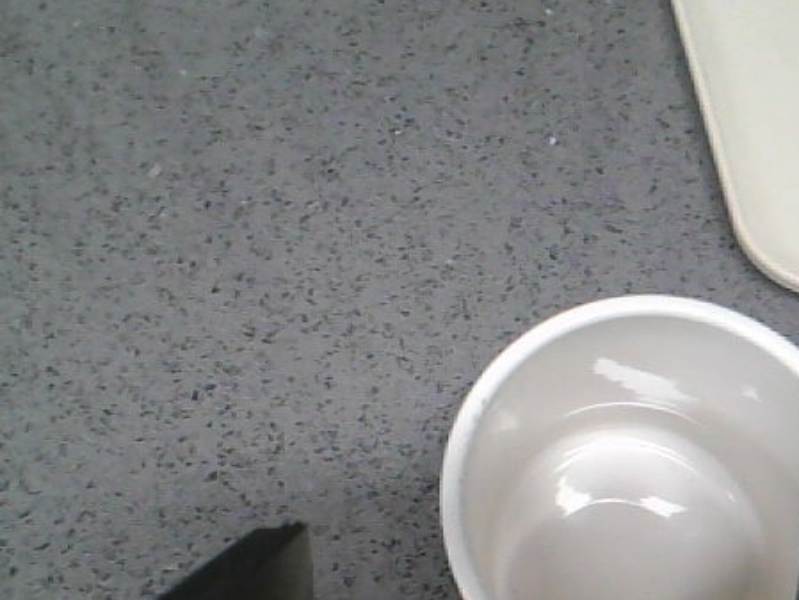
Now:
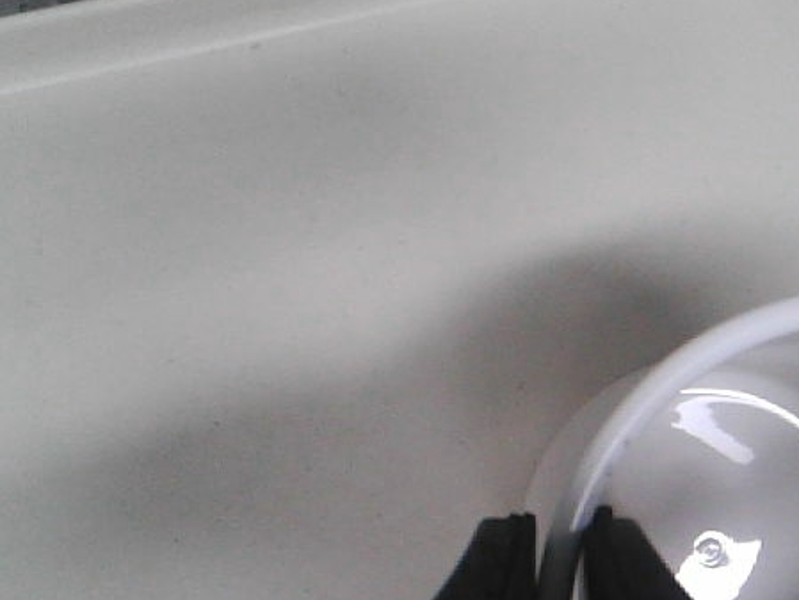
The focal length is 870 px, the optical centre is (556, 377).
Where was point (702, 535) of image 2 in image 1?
out of view
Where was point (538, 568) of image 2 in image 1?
on the gripper
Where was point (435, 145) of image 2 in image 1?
out of view
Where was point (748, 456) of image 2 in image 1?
out of view
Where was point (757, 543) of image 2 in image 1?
out of view
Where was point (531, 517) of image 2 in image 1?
on the gripper
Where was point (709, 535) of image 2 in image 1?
out of view
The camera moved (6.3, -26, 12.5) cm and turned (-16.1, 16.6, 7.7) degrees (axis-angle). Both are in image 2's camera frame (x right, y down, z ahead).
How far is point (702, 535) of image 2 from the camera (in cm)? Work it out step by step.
In image 1: out of view, so can't triangulate
Depth ≈ 18.3 cm
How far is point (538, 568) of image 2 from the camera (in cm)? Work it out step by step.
In image 1: it moves with the camera, so can't triangulate
Depth ≈ 11.7 cm
